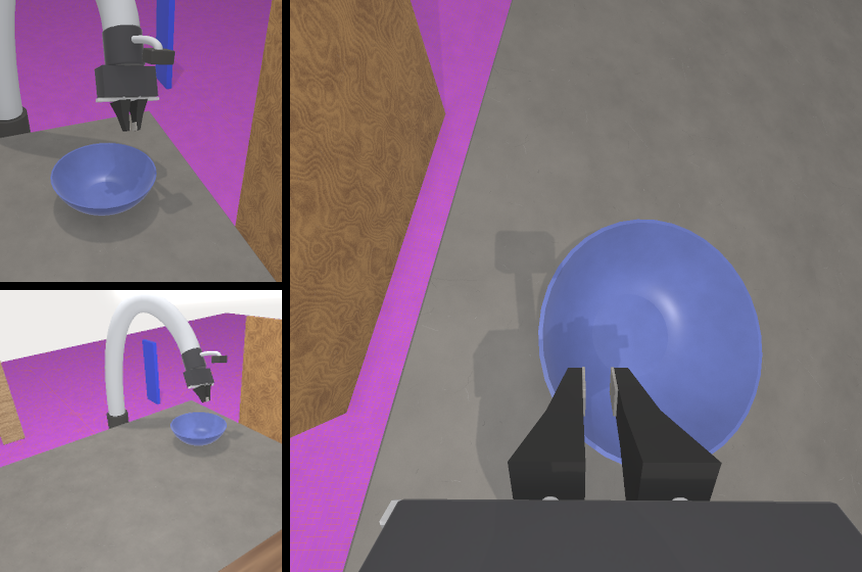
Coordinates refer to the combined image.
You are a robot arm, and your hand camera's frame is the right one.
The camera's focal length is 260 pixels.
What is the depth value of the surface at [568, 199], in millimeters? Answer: 269 mm, roughly.
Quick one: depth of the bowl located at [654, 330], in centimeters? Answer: About 25.8 cm.
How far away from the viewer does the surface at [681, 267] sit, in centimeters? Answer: I'd estimate 24.9 cm.
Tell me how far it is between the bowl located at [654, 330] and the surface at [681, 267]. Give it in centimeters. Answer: The distance is about 6.8 cm.
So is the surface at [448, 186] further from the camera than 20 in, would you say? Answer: yes
